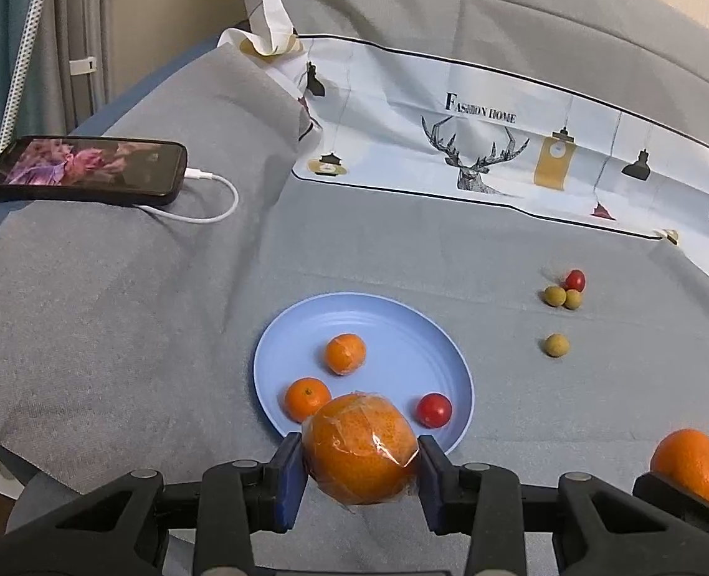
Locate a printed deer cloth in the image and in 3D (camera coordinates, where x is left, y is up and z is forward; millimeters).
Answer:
[501,141], at (-249, 255, 740)

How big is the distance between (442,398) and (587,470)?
0.17 metres

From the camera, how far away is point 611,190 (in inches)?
30.09

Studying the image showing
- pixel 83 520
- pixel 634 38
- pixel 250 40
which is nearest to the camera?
pixel 83 520

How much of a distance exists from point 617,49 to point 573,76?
0.10 metres

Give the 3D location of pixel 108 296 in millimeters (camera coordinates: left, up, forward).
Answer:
(153, -2, 260)

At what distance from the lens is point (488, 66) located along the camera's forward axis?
67.3 centimetres

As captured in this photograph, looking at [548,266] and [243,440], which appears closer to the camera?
[243,440]

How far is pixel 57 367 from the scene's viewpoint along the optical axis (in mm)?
215

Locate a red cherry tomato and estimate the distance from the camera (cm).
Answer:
(574, 279), 57.6 cm

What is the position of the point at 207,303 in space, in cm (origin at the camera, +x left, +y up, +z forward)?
(12.2, -1.1, 37.2)

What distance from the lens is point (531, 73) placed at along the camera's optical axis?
67.2cm

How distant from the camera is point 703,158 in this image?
26.76 inches

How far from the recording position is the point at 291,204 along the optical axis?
0.61 meters

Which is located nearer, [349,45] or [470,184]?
[349,45]

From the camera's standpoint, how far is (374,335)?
45.7 cm

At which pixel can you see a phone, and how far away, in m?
(87, 170), 0.300 m

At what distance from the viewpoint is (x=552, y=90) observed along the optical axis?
2.234ft

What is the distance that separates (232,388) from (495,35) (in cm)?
65.4

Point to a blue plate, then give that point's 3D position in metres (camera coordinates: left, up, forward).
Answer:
[377, 325], at (-0.023, -0.037, 0.465)

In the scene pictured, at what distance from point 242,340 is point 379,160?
442 millimetres
